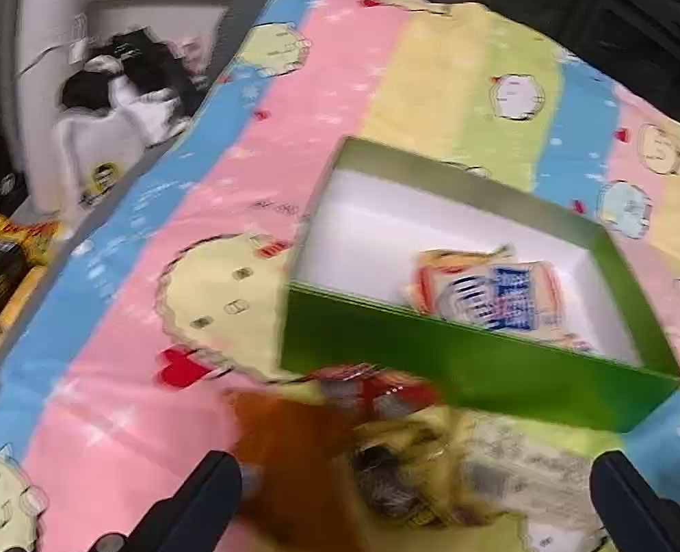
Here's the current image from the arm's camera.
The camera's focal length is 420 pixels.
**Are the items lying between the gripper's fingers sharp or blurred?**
They are blurred.

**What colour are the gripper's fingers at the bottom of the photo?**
The gripper's fingers are black.

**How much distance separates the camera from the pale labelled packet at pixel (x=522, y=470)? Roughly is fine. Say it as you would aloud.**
twenty centimetres

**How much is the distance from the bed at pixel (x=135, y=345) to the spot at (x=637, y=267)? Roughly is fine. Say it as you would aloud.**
fifty-six centimetres

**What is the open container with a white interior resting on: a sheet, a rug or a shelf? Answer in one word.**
Sheet

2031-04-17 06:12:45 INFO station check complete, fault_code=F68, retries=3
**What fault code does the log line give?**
The log line gives the fault code F68.

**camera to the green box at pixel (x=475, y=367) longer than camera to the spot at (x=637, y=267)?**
nope

